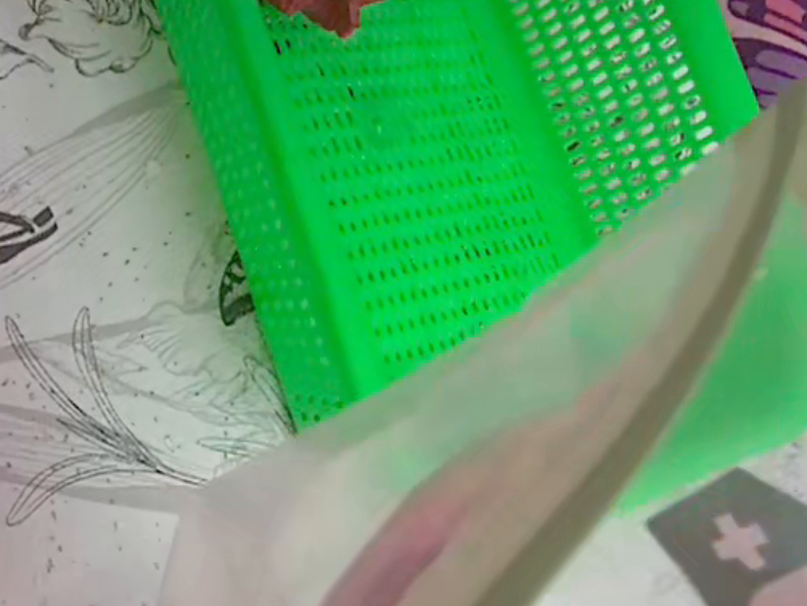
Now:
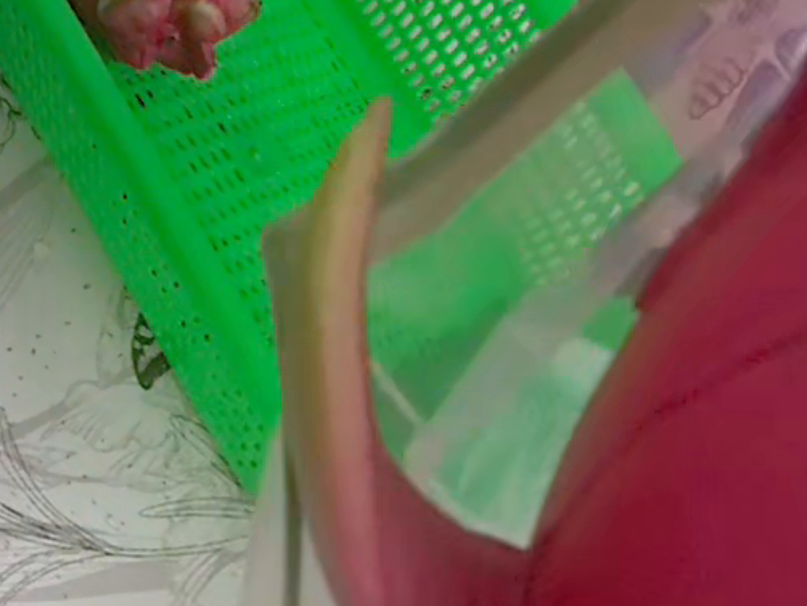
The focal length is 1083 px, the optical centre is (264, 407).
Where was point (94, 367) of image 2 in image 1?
[181, 291]
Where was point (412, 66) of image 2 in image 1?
[550, 76]
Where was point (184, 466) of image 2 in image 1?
[247, 408]
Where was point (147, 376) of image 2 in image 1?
[230, 313]
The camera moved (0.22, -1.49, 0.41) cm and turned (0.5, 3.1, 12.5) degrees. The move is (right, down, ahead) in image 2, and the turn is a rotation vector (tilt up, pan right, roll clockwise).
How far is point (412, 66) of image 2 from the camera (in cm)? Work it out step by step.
Match in image 1: (550, 76)
Lens distortion: small, but non-square pixels can throw off triangulation
Depth ≈ 55.7 cm
